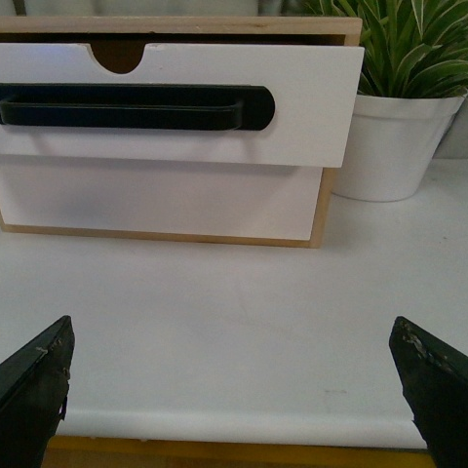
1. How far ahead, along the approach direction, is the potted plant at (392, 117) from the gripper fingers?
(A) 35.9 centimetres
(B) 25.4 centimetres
(A)
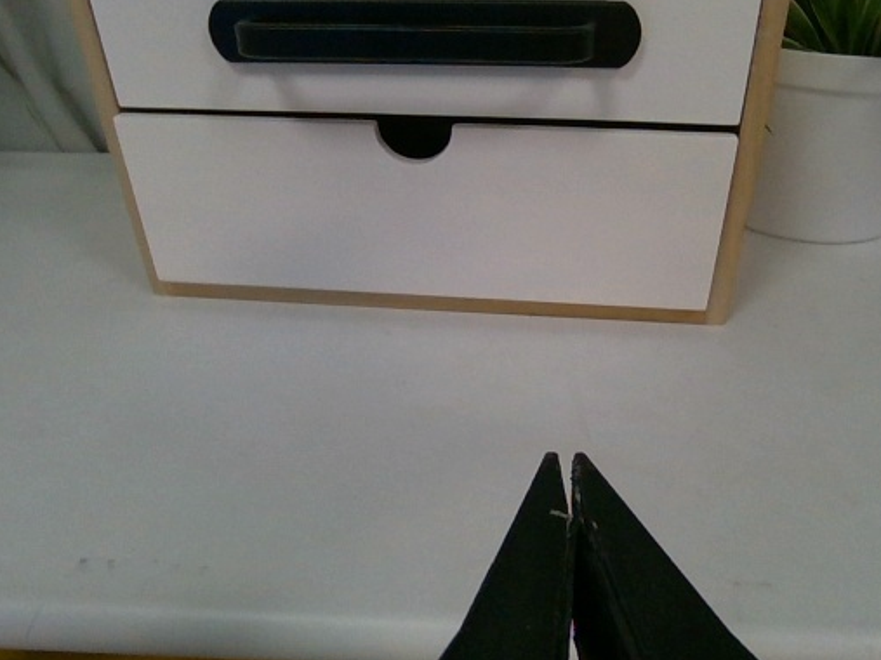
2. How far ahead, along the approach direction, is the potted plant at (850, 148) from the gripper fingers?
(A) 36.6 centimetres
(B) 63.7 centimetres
(A)
